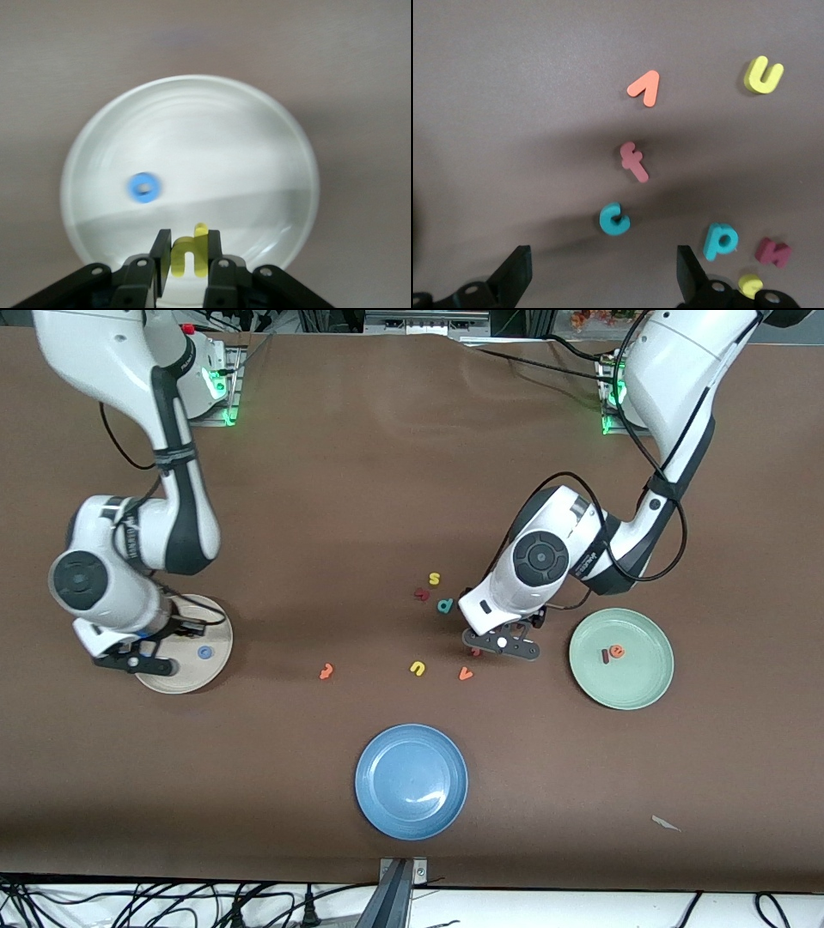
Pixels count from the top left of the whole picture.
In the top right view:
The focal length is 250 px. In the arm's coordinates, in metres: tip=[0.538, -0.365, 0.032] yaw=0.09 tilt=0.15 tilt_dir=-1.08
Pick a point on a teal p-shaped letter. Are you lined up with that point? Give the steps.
Teal p-shaped letter: at (720, 240)
Going straight down, the gripper lands at: (605, 225)
Offset right in the picture: about 0.098 m
Offset up in the picture: about -0.022 m
Picture right, in the arm's axes = (cos(yaw), sin(yaw)) = (cos(0.09), sin(0.09)) = (0.996, 0.090)
Picture up, in the arm's axes = (-sin(yaw), cos(yaw)) = (-0.090, 0.996)
Move = offset right * picture right + offset up * picture up = 0.098 * (0.996, 0.090) + (-0.022) * (-0.090, 0.996) = (0.100, -0.013) m
Goal = tip + move = (0.538, -0.365) + (0.100, -0.013) = (0.638, -0.378) m
Distance to move = sqrt(0.100^2 + (-0.013)^2) = 0.101 m
Lined up (within 0.02 m)? 0.101 >= 0.02, so no
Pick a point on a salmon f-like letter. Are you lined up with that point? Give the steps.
Salmon f-like letter: at (635, 161)
Going straight down, the gripper lands at: (605, 225)
Offset right in the picture: about 0.025 m
Offset up in the picture: about 0.051 m
Picture right, in the arm's axes = (cos(yaw), sin(yaw)) = (cos(0.09), sin(0.09)) = (0.996, 0.090)
Picture up, in the arm's axes = (-sin(yaw), cos(yaw)) = (-0.090, 0.996)
Move = offset right * picture right + offset up * picture up = 0.025 * (0.996, 0.090) + 0.051 * (-0.090, 0.996) = (0.020, 0.053) m
Goal = tip + move = (0.538, -0.365) + (0.020, 0.053) = (0.558, -0.312) m
Distance to move = sqrt(0.020^2 + 0.053^2) = 0.057 m
Lined up (within 0.02 m)? 0.057 >= 0.02, so no
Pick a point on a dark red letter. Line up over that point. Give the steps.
Dark red letter: at (773, 252)
Going straight down, the gripper lands at: (605, 225)
Offset right in the picture: about 0.145 m
Offset up in the picture: about -0.034 m
Picture right, in the arm's axes = (cos(yaw), sin(yaw)) = (cos(0.09), sin(0.09)) = (0.996, 0.090)
Picture up, in the arm's axes = (-sin(yaw), cos(yaw)) = (-0.090, 0.996)
Move = offset right * picture right + offset up * picture up = 0.145 * (0.996, 0.090) + (-0.034) * (-0.090, 0.996) = (0.147, -0.021) m
Goal = tip + move = (0.538, -0.365) + (0.147, -0.021) = (0.685, -0.386) m
Distance to move = sqrt(0.147^2 + (-0.021)^2) = 0.148 m
Lined up before moving (within 0.02 m)? 0.148 >= 0.02, so no
